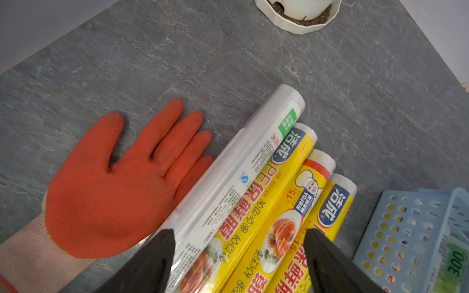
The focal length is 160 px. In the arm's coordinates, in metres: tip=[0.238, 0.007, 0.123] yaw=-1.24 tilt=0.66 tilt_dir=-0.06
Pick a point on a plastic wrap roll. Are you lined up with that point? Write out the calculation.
Plastic wrap roll: at (206, 206)
Spot straight below the gripper: (215, 208)
Gap right in the image ≈ -0.009 m
Gap up in the image ≈ 0.001 m
Image right, in the arm's axes = (cos(yaw), sin(yaw)) = (cos(-1.24), sin(-1.24)) = (0.325, -0.946)
Image up, in the arm's axes = (-sin(yaw), cos(yaw)) = (0.946, 0.325)
Move = gap right × image right + gap up × image up = -0.009 × (0.325, -0.946) + 0.001 × (0.946, 0.325) = (-0.002, 0.009) m
Goal = tip + move = (0.238, 0.007) + (-0.002, 0.009) = (0.236, 0.016) m
Distance to move = √((-0.002)² + 0.009²) = 0.009 m
Lined up (within 0.02 m)? 0.009 < 0.02, so yes
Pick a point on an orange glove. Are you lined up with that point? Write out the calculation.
Orange glove: at (108, 204)
Spot straight below the gripper: (215, 208)
Gap right in the image ≈ -0.107 m
Gap up in the image ≈ 0.001 m
Image right, in the arm's axes = (cos(yaw), sin(yaw)) = (cos(-1.24), sin(-1.24)) = (0.325, -0.946)
Image up, in the arm's axes = (-sin(yaw), cos(yaw)) = (0.946, 0.325)
Move = gap right × image right + gap up × image up = -0.107 × (0.325, -0.946) + 0.001 × (0.946, 0.325) = (-0.034, 0.102) m
Goal = tip + move = (0.238, 0.007) + (-0.034, 0.102) = (0.204, 0.109) m
Distance to move = √((-0.034)² + 0.102²) = 0.108 m
Lined up (within 0.02 m)? 0.108 ≥ 0.02, so no
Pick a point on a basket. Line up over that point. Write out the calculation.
Basket: at (396, 255)
Spot straight below the gripper: (215, 208)
Gap right in the image ≈ 0.231 m
Gap up in the image ≈ -0.067 m
Image right, in the arm's axes = (cos(yaw), sin(yaw)) = (cos(-1.24), sin(-1.24)) = (0.325, -0.946)
Image up, in the arm's axes = (-sin(yaw), cos(yaw)) = (0.946, 0.325)
Move = gap right × image right + gap up × image up = 0.231 × (0.325, -0.946) + (-0.067) × (0.946, 0.325) = (0.012, -0.240) m
Goal = tip + move = (0.238, 0.007) + (0.012, -0.240) = (0.250, -0.233) m
Distance to move = √(0.012² + (-0.240)²) = 0.240 m
Lined up to begin with (within 0.02 m)? 0.240 ≥ 0.02, so no
